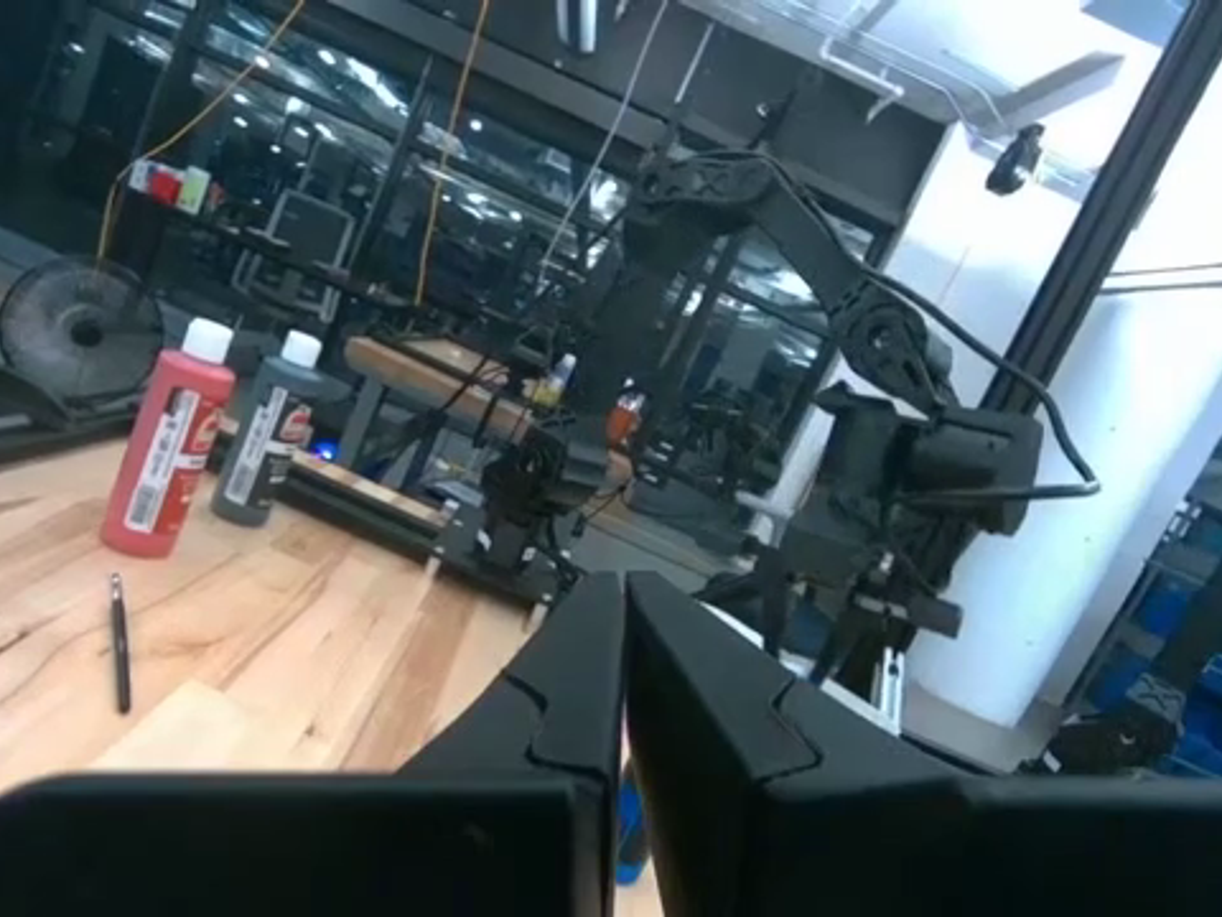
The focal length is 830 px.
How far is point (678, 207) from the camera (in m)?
0.694
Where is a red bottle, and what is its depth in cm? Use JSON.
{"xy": [189, 385], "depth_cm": 53.5}
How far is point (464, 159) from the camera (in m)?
4.206
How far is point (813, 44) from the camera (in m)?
3.944
